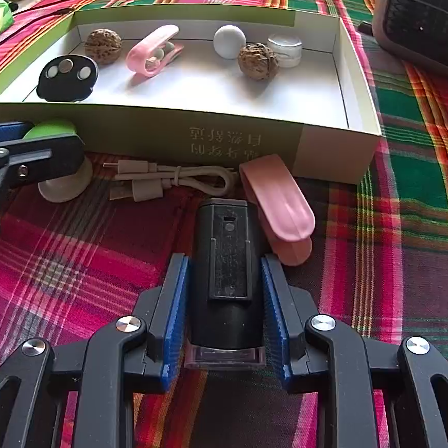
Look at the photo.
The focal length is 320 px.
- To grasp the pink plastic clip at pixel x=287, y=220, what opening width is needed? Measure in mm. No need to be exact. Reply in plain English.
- It measures about 20 millimeters.
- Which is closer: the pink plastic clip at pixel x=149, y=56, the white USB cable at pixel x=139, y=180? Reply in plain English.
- Looks like the white USB cable.
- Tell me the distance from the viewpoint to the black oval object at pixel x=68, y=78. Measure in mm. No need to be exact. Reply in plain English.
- The depth is 196 millimeters.
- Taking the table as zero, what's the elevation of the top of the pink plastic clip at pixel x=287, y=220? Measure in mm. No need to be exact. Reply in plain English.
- Its top is 23 millimeters up.
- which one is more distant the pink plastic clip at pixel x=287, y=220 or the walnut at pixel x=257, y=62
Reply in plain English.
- The farther one is the walnut.
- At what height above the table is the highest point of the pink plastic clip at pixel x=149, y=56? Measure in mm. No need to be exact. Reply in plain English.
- Its top is 27 millimeters up.
